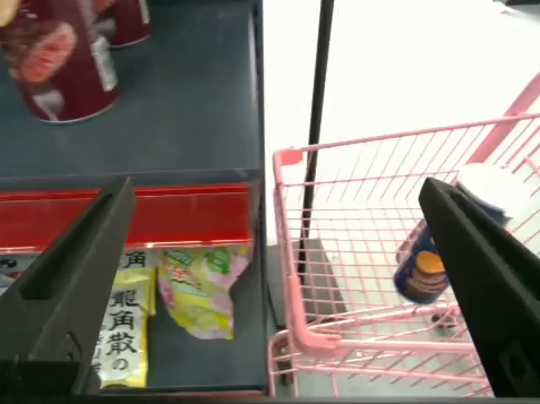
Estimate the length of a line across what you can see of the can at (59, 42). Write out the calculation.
Actual size ≈ 5.8 cm
Edges: (8, 70), (93, 25)
Size in pixels = √((93 - 8)² + (70 - 25)²) = 96 px
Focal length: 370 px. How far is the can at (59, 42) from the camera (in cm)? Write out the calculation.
Distance from the camera = focal length · actual size / size in pixels = 370 · 5.8 / 96 = 22.4 cm
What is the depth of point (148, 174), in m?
0.211
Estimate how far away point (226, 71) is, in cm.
29.2
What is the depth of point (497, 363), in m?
0.084
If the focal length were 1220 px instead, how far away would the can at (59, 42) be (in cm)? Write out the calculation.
Distance from the camera = focal length · actual size / size in pixels = 1220 · 5.8 / 96 = 73.7 cm
